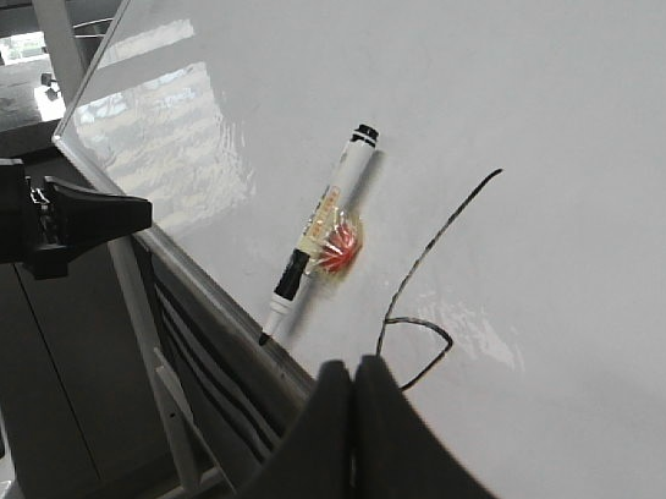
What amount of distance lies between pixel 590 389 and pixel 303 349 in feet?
0.561

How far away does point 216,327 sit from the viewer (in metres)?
0.430

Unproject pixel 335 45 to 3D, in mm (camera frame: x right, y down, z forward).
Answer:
(2, -147, 431)

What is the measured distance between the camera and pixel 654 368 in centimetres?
21.1

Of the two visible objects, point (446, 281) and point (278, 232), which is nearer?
point (446, 281)

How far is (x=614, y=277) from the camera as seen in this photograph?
23.2 centimetres

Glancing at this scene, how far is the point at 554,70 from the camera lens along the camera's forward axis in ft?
0.932

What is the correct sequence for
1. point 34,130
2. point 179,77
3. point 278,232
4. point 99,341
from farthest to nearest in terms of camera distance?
point 99,341
point 34,130
point 179,77
point 278,232

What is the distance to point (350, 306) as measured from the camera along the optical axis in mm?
335

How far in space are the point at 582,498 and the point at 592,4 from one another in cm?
21.8

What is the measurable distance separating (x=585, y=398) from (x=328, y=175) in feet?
0.715

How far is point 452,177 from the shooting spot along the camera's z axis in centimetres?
31.0

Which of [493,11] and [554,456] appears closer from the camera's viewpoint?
[554,456]

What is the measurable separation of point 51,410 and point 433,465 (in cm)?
126.2

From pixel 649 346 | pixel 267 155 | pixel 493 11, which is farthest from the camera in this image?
pixel 267 155

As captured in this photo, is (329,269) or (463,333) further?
(329,269)

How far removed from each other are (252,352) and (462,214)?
0.538ft

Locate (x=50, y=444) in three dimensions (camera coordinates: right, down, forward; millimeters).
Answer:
(-550, 380, 1203)

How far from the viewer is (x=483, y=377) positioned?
260mm

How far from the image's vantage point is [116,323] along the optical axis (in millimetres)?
1182

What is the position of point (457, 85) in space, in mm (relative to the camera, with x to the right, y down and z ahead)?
(69, -91, 329)

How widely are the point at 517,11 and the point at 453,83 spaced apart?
4.8cm

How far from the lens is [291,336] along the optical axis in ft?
1.190
